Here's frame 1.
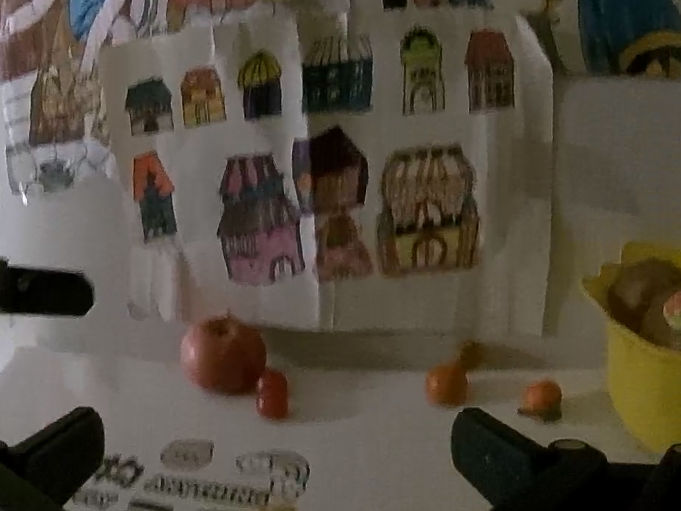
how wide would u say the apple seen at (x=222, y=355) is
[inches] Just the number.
2.8
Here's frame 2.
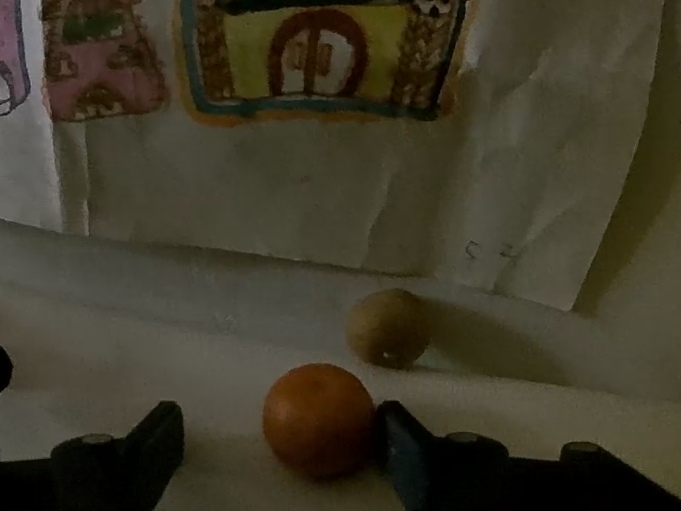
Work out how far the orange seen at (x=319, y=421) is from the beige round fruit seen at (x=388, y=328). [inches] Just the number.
1.9
